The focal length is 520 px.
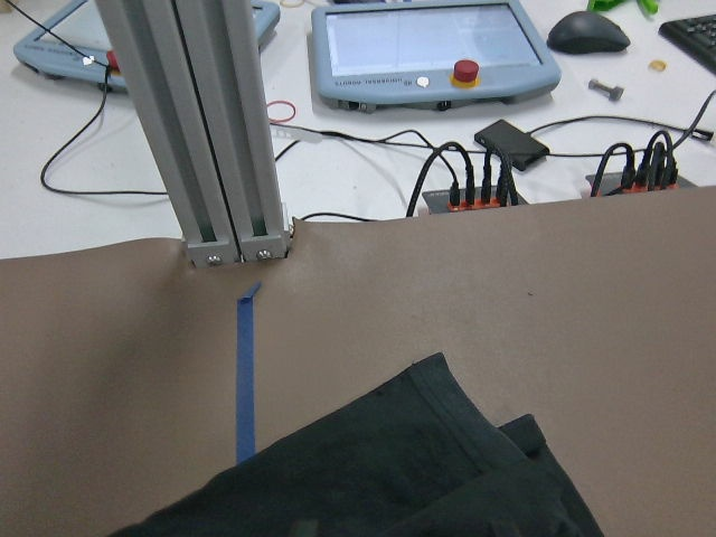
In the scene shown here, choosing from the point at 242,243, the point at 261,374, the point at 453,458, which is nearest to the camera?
the point at 453,458

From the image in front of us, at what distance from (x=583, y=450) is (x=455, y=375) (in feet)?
0.254

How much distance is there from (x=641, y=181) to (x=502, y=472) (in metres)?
0.360

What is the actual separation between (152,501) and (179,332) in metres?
0.097

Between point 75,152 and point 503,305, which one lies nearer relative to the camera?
point 503,305

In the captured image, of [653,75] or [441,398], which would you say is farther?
[653,75]

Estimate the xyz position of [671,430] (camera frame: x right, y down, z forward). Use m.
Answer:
(0.173, 0.091, 0.286)

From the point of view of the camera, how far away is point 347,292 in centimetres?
33.8

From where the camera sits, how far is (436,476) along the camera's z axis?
266 millimetres

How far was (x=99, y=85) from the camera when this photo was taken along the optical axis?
0.646 m

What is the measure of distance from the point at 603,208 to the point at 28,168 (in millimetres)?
573

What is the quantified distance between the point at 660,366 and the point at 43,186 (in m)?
0.583

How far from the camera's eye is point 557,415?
29.0 cm

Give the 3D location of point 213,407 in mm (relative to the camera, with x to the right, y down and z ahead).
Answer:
(-82, 79, 290)

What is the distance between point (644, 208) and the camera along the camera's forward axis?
0.391 meters

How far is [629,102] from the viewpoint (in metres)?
0.654

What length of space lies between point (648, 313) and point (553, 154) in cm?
30.2

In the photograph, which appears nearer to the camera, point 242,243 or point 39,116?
point 242,243

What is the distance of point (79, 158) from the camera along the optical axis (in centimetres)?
57.3

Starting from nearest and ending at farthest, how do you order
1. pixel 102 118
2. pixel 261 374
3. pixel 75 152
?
1. pixel 261 374
2. pixel 75 152
3. pixel 102 118

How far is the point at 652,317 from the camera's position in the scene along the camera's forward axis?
0.331 meters

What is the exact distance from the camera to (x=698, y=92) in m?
0.669

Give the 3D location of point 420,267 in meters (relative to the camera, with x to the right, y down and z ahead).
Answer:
(0.041, 0.001, 0.352)
